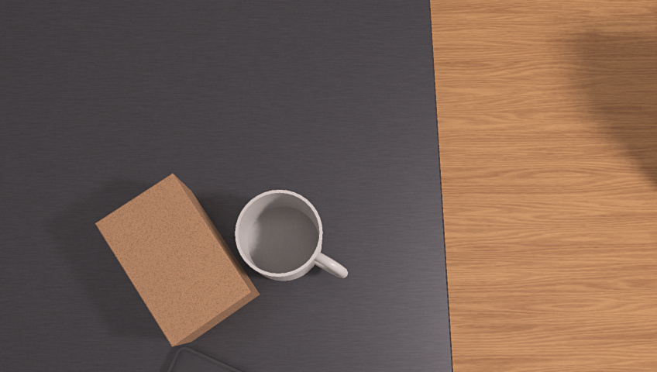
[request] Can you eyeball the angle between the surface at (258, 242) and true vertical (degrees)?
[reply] 90 degrees.
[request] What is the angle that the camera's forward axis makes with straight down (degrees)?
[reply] 12 degrees.
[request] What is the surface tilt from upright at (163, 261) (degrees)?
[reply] 90 degrees.
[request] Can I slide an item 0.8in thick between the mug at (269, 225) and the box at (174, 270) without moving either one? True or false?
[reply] False.
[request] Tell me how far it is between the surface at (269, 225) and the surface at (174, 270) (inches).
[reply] 5.3in.
